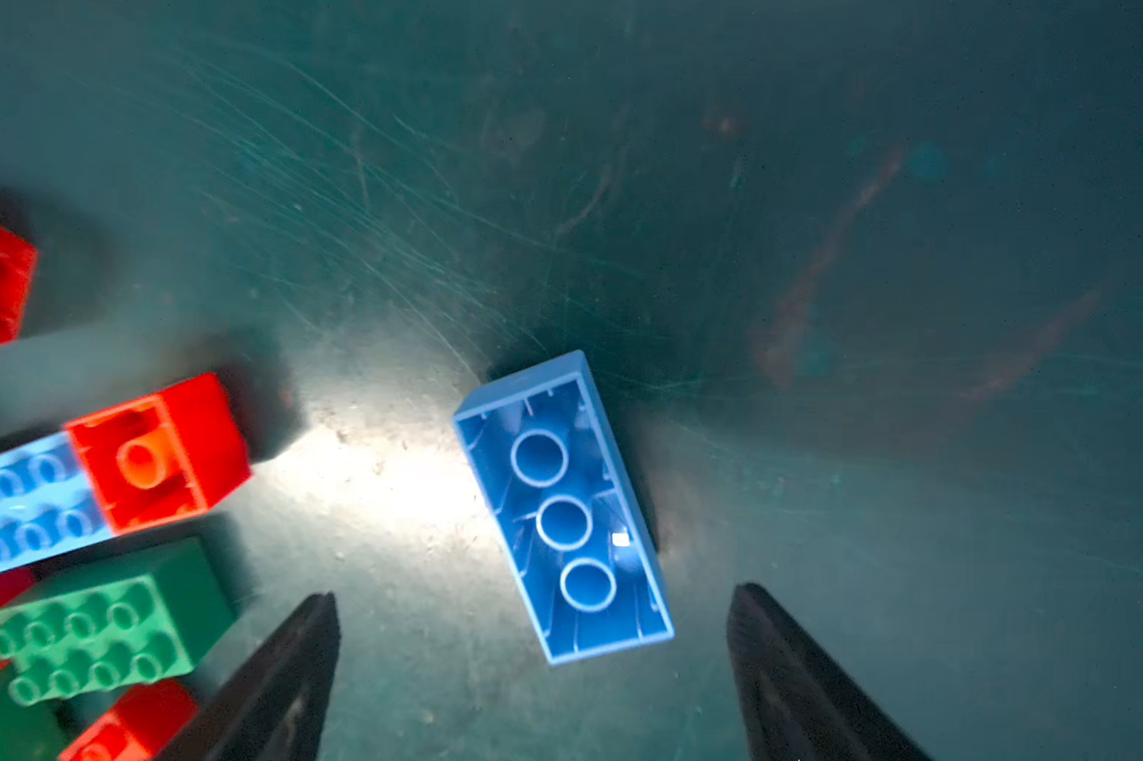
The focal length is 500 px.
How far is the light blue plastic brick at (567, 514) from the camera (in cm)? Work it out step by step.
True span ≈ 3.2 cm
Edge pixels: (502, 539), (632, 491)
Apparent span = √((632 − 502)² + (539 − 491)²) = 139 px
Depth = focal length × true span ÷ apparent span = 500 × 3.2 ÷ 139 = 11.5 cm
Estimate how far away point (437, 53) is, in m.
0.12
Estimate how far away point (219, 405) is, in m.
0.14
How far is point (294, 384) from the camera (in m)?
0.14
